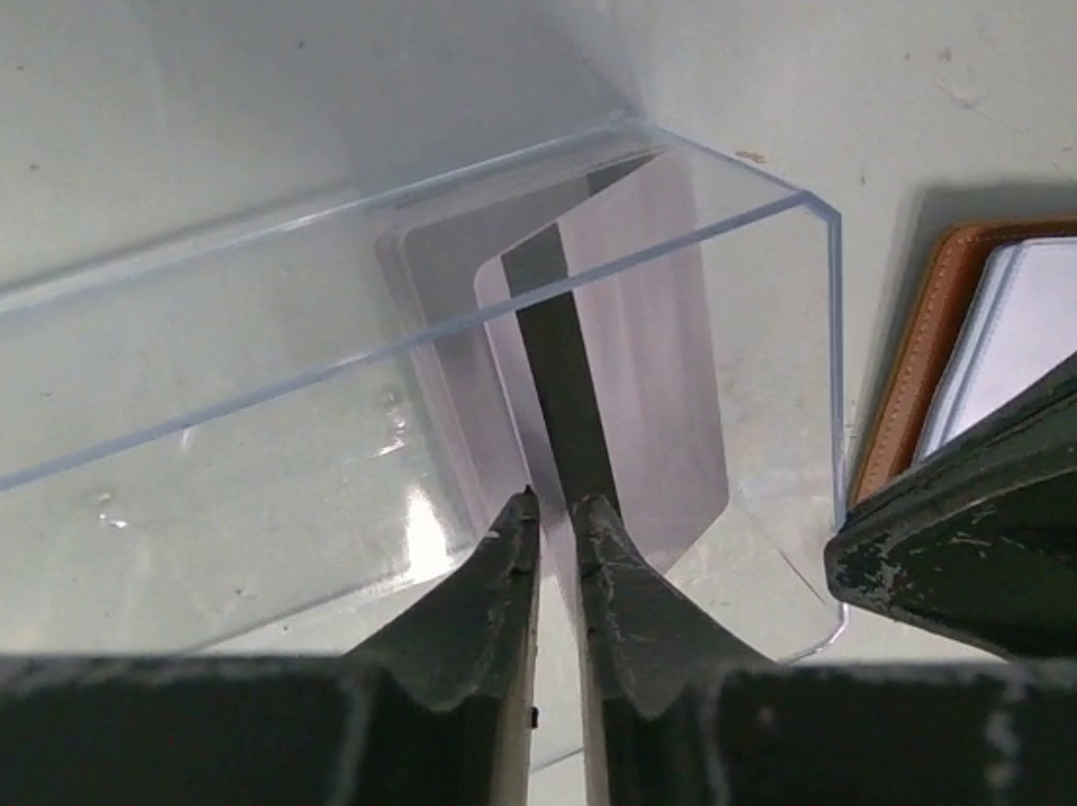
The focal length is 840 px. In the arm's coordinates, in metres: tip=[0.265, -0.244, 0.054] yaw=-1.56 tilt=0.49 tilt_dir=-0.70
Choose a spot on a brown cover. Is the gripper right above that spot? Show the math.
Brown cover: at (966, 244)
Where the gripper would land: (494, 403)
Gap right in the picture ≈ 0.116 m
Gap up in the picture ≈ 0.026 m
Picture right, in the arm's axes = (cos(yaw), sin(yaw)) = (cos(-1.56), sin(-1.56)) = (0.011, -1.000)
Picture up, in the arm's axes = (-sin(yaw), cos(yaw)) = (1.000, 0.011)
Move = gap right × picture right + gap up × picture up = 0.116 × (0.011, -1.000) + 0.026 × (1.000, 0.011) = (0.027, -0.116) m
Goal = tip + move = (0.265, -0.244) + (0.027, -0.116) = (0.292, -0.360) m
Length of the move = √(0.027² + (-0.116)²) = 0.119 m
Lined up (within 0.02 m)? 0.119 ≥ 0.02, so no
